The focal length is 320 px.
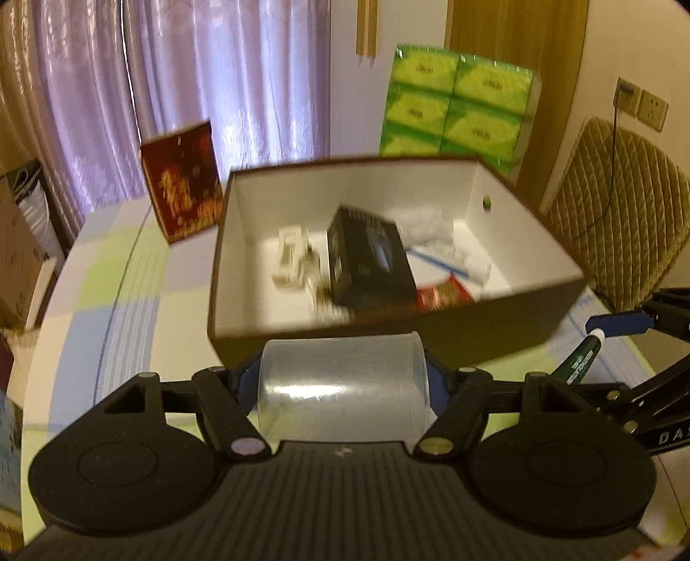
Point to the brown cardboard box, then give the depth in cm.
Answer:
(496, 332), 26.3 cm

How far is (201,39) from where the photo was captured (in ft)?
3.089

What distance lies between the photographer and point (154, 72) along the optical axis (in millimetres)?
942

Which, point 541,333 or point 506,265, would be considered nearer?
point 541,333

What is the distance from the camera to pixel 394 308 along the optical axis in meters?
0.334

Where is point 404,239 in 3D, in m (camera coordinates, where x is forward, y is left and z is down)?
(0.422, -0.082, -0.048)

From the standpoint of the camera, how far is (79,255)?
414mm

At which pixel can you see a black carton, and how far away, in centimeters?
(369,263), 32.8 centimeters

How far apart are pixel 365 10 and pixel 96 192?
1.364m

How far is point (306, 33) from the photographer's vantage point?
1028 mm

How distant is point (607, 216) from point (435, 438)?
0.921 m

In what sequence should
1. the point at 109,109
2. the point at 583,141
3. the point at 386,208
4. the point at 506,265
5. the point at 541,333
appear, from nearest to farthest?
the point at 541,333 → the point at 506,265 → the point at 386,208 → the point at 583,141 → the point at 109,109

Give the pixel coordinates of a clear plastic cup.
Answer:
(345,393)

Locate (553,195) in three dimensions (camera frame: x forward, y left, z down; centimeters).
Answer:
(80.6, -64.4, -24.6)

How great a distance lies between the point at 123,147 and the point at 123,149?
0.012 metres

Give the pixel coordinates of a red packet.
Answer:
(444, 296)

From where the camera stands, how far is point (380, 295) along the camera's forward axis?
0.320 metres

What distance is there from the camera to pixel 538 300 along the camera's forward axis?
0.242m

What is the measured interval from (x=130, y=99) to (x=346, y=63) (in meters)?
0.879

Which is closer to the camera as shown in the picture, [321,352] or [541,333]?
[321,352]

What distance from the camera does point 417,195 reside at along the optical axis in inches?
17.35

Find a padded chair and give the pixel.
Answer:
(621, 216)
